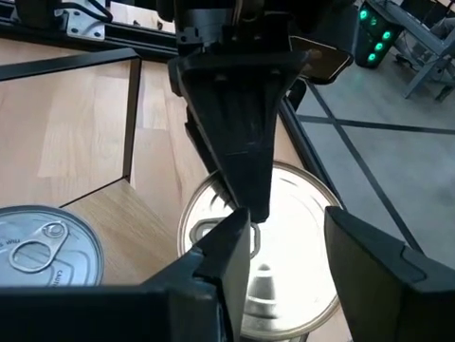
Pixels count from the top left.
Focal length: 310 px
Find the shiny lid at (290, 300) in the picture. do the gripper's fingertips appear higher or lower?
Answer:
Higher.
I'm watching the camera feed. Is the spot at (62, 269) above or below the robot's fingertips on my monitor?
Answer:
Below.
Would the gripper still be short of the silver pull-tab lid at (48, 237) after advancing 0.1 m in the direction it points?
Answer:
No.
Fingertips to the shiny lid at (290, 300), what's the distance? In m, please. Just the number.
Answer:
0.053
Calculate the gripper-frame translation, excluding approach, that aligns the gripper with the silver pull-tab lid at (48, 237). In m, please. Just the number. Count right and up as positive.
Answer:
-0.135, -0.048
